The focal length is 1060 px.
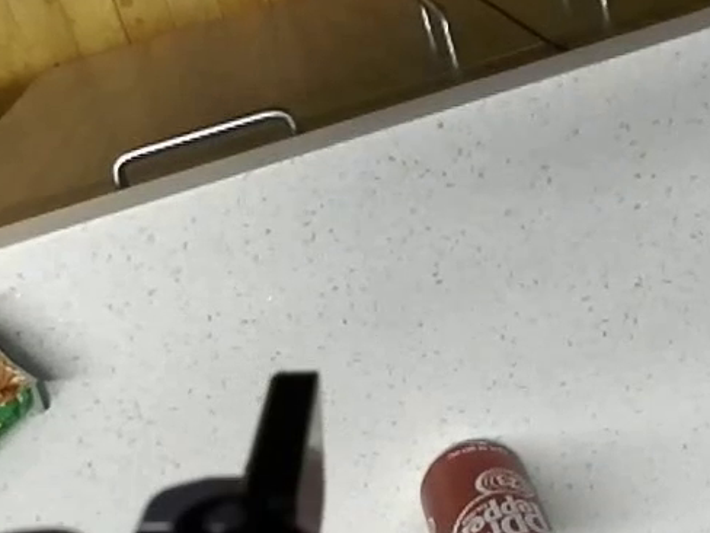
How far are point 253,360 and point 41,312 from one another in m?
0.099

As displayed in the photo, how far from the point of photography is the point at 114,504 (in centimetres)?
53.1

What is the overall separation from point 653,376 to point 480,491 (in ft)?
0.375

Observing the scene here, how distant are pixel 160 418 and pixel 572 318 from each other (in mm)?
206

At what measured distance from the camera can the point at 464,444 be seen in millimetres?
536

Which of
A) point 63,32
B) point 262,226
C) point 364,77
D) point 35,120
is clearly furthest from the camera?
point 63,32

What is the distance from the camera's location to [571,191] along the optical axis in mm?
495

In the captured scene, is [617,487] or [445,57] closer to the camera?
[617,487]

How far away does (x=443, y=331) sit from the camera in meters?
0.514

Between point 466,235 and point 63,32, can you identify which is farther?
point 63,32

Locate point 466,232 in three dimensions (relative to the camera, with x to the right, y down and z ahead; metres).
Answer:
(0.052, -0.016, 0.497)

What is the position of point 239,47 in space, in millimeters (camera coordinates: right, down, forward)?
(-104, -199, 977)

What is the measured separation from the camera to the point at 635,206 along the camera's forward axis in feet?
1.642

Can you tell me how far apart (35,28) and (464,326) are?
920mm

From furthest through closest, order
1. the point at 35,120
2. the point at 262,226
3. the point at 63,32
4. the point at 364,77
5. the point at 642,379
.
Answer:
1. the point at 63,32
2. the point at 35,120
3. the point at 364,77
4. the point at 642,379
5. the point at 262,226

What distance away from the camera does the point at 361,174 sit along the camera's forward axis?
18.98 inches

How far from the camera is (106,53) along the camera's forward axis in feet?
4.033

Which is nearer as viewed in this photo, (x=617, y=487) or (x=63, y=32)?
(x=617, y=487)

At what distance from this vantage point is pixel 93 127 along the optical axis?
2.646 ft

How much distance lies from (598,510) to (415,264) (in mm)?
179

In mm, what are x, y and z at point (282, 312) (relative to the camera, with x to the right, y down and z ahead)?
(-34, 22, 503)

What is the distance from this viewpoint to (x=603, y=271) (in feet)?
1.678

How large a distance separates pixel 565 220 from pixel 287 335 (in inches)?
5.62
